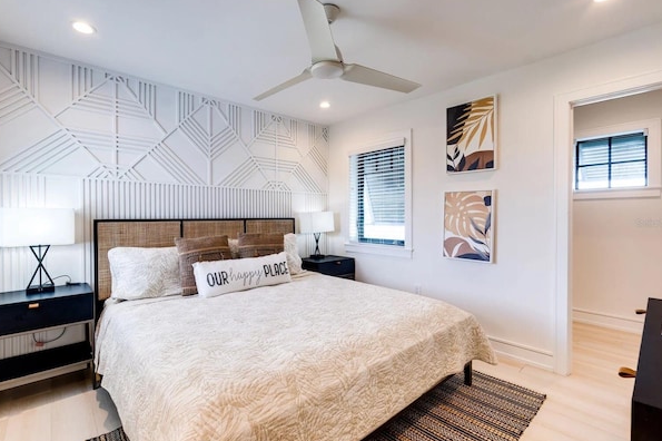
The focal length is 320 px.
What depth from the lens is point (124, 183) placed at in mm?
3013

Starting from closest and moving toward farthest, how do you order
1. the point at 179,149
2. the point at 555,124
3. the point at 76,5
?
the point at 76,5
the point at 555,124
the point at 179,149

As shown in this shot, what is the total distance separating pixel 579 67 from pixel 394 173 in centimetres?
195

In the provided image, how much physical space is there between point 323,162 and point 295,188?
0.67 metres

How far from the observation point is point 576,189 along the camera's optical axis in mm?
4207

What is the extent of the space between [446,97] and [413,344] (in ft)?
8.81

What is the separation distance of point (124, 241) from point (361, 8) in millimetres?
2734

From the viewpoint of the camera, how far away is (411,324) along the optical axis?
2.08 metres

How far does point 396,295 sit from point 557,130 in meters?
1.96

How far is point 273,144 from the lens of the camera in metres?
4.18

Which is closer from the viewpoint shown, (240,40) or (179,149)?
(240,40)

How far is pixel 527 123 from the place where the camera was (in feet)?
9.72

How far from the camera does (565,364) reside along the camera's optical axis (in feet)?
9.05

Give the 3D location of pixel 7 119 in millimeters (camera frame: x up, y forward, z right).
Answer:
(791, 2459, -2548)

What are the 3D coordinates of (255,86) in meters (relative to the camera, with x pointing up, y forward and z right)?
(1.38, 3.31, -0.79)

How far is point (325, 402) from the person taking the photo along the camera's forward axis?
1442 mm

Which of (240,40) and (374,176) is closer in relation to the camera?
(240,40)

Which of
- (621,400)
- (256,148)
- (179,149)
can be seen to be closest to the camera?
(621,400)

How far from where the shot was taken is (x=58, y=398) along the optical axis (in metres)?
2.33

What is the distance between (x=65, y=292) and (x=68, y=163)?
1.11m

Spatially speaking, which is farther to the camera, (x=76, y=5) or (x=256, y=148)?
(x=256, y=148)

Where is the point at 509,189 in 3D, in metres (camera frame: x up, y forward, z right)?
(0.29, 3.09, 1.67)

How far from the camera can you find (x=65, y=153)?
2.70 meters
